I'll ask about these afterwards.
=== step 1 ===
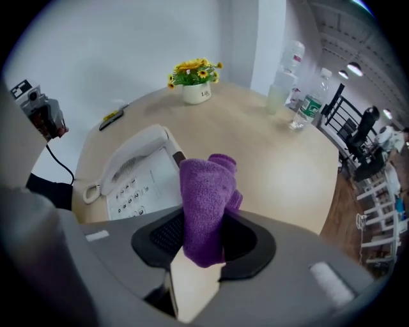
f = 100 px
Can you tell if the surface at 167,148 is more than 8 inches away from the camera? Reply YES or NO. NO
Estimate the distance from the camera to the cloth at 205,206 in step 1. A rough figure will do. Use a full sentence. The z-distance from the camera to the cloth at 205,206 in step 1 is 3 inches.
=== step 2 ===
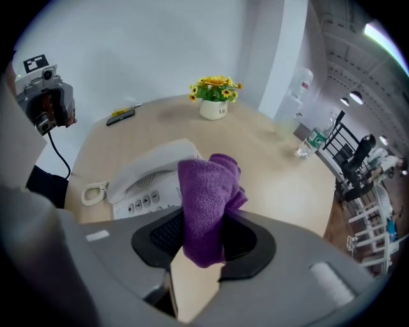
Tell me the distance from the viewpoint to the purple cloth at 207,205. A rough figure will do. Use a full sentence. The purple cloth at 207,205 has a depth from the camera of 3 inches.
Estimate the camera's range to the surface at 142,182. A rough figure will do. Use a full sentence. The distance between the lens and the surface at 142,182 is 6 inches.
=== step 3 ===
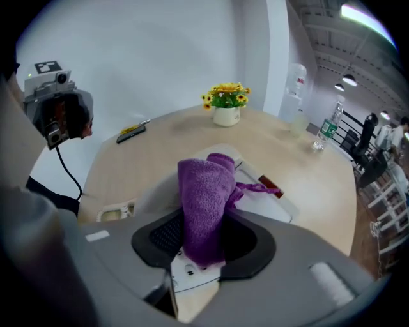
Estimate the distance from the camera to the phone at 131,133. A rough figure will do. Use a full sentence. The camera depth at the phone at 131,133 is 17 inches.
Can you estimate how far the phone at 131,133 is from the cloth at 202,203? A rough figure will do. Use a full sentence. The real-world distance between the cloth at 202,203 and the phone at 131,133 is approximately 22 inches.
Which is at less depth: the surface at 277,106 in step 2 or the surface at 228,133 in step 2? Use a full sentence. Out of the surface at 277,106 in step 2 and the surface at 228,133 in step 2, closest to the camera is the surface at 228,133 in step 2.
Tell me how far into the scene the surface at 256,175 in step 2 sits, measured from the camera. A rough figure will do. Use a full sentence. The camera depth at the surface at 256,175 in step 2 is 9 inches.
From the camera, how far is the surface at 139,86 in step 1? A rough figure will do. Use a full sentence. Relative to the camera, the surface at 139,86 in step 1 sits at a depth of 19 inches.
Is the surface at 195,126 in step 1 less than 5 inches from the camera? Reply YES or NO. NO
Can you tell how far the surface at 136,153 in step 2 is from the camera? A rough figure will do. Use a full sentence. Measured from the camera, the surface at 136,153 in step 2 is 10 inches away.
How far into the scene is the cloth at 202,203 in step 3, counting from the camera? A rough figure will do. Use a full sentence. Measured from the camera, the cloth at 202,203 in step 3 is 3 inches away.
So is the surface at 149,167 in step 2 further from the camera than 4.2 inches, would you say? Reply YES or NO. YES
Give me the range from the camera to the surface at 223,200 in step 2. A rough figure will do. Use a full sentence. The range from the camera to the surface at 223,200 in step 2 is 3 inches.
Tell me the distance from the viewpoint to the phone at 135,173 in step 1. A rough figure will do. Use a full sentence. The phone at 135,173 in step 1 appears at a camera distance of 6 inches.
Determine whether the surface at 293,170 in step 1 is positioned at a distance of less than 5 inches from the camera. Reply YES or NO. NO
